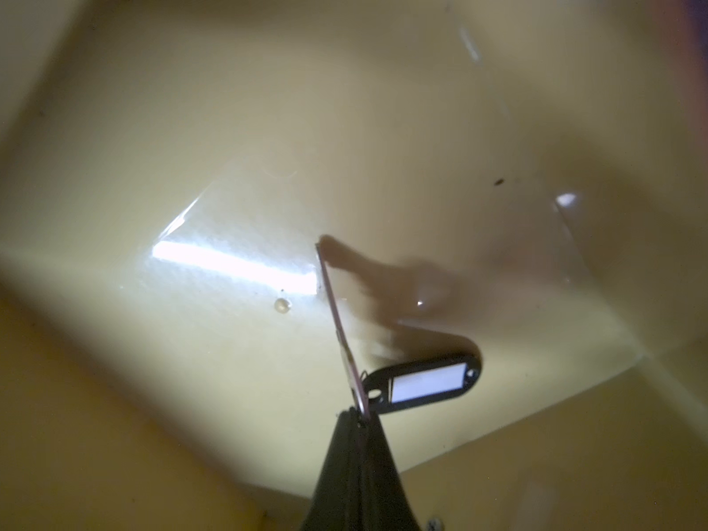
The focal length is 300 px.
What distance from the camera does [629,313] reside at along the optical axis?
105 millimetres

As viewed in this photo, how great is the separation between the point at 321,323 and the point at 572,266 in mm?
92

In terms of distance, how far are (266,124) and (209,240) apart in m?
0.046

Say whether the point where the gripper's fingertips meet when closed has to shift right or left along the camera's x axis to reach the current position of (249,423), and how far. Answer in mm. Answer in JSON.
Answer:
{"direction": "left", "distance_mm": 52}

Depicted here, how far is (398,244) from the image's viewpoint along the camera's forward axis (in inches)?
4.11

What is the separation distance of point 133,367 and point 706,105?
222 millimetres

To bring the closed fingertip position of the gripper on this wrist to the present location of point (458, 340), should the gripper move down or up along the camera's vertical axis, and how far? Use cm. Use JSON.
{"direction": "up", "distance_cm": 2.2}

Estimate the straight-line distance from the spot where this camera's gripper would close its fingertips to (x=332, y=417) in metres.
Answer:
0.046

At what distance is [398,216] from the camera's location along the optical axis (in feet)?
0.330

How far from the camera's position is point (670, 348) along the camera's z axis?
10.8 centimetres

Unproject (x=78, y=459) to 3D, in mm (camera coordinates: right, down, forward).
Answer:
(-108, 71, 119)

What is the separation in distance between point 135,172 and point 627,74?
15.2 centimetres

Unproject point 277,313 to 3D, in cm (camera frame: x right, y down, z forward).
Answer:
(-3.1, 1.8, 12.0)

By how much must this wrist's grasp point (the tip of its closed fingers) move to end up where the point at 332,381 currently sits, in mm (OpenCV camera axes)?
(-11, -2, 34)

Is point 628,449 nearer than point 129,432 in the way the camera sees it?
Yes

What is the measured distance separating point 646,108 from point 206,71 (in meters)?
0.127

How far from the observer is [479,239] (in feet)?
0.330

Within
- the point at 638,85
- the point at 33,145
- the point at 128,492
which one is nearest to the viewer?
the point at 638,85

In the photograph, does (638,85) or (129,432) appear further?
(129,432)

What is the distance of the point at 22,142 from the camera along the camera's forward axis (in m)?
0.101

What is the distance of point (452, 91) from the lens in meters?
0.086

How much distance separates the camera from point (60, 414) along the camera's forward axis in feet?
0.398

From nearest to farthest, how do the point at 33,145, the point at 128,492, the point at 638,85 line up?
the point at 638,85 → the point at 33,145 → the point at 128,492

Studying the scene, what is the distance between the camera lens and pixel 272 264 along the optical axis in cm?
11.2

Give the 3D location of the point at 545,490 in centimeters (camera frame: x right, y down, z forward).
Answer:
(6.7, 7.3, 10.5)

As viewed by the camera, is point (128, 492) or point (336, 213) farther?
point (128, 492)

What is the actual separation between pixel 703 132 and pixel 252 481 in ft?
0.732
